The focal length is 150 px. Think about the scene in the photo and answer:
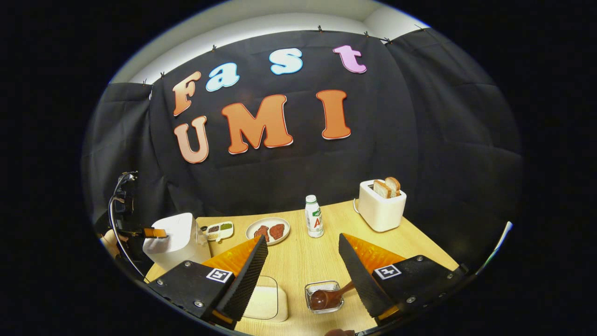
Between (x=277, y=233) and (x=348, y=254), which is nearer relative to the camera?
(x=348, y=254)

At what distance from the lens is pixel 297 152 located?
2.496 feet

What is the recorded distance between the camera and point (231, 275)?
62mm

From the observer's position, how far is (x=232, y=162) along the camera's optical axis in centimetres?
78.2

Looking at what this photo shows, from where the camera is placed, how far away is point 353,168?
78.8cm

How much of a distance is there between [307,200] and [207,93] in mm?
904

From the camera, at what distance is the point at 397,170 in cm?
78.2

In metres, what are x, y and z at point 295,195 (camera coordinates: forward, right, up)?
(0.821, -0.020, -0.151)

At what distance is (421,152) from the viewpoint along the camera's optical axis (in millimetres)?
709

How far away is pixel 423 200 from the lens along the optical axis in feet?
2.300

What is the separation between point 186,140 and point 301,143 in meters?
0.747

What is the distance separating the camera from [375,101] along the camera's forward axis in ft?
2.291

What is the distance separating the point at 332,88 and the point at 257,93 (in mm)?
407

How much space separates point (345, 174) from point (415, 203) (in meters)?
0.607

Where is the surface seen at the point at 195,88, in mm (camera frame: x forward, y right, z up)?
(656, -687, 625)

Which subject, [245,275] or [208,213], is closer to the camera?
[245,275]

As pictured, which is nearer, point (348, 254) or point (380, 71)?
point (348, 254)
